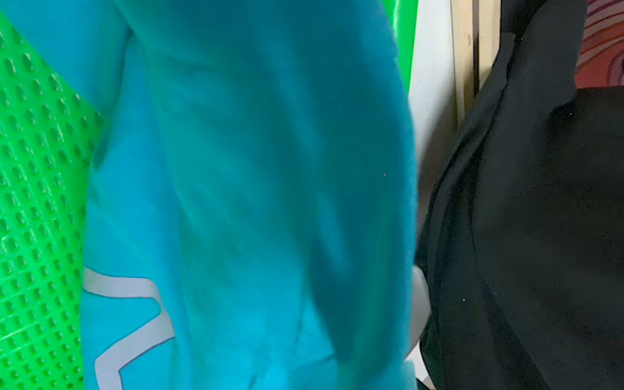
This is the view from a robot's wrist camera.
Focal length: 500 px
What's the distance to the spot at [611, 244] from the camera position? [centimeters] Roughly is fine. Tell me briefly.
About 38 centimetres.
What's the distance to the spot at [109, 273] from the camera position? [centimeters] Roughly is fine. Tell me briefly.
About 22 centimetres.
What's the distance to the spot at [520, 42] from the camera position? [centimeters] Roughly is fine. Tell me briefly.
About 42 centimetres.
